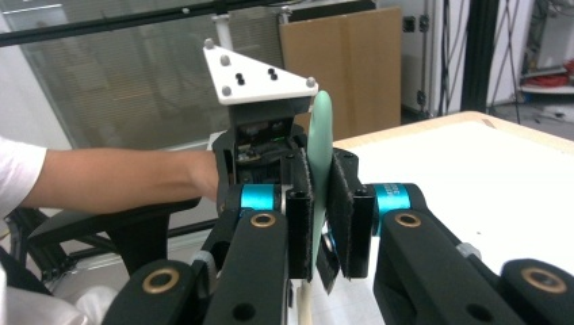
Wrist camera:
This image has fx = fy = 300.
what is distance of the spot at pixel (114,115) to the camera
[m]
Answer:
about 2.180 metres
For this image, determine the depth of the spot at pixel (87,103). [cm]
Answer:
about 210.0 centimetres
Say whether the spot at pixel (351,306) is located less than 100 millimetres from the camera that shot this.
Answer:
no
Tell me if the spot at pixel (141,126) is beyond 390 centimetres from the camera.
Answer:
no
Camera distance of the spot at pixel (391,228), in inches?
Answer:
about 2.7 inches
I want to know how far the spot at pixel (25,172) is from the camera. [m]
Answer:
about 0.339 metres
